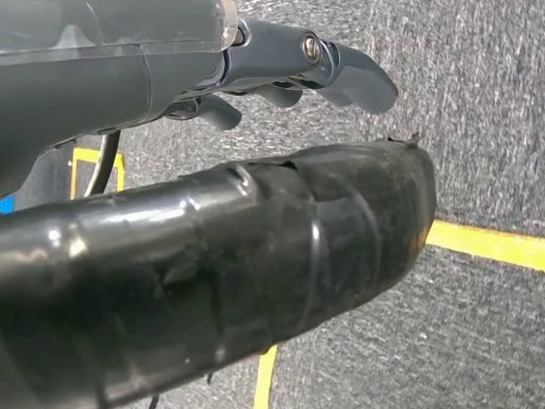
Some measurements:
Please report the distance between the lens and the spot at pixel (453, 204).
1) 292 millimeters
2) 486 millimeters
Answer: 2) 486 millimeters
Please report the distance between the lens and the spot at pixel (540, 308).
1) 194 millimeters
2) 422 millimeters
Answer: 2) 422 millimeters
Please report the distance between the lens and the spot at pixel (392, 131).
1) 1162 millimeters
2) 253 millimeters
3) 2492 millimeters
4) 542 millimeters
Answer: 4) 542 millimeters
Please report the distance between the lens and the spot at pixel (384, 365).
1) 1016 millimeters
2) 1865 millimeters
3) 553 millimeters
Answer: 3) 553 millimeters
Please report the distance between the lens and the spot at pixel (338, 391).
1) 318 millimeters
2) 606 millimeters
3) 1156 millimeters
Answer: 2) 606 millimeters
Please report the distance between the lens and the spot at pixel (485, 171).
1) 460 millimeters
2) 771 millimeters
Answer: 1) 460 millimeters
